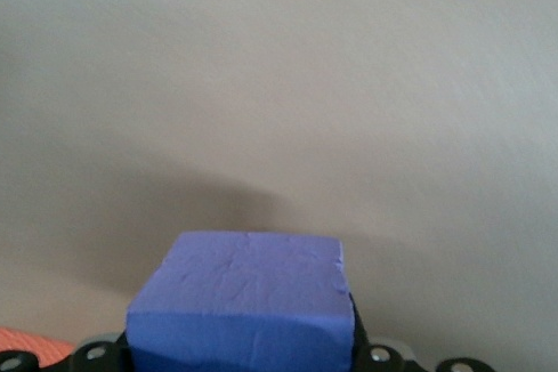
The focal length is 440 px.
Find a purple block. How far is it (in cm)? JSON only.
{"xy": [240, 324], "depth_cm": 11.2}
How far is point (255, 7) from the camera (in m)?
0.195
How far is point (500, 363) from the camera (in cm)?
23.3
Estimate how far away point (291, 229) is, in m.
0.219
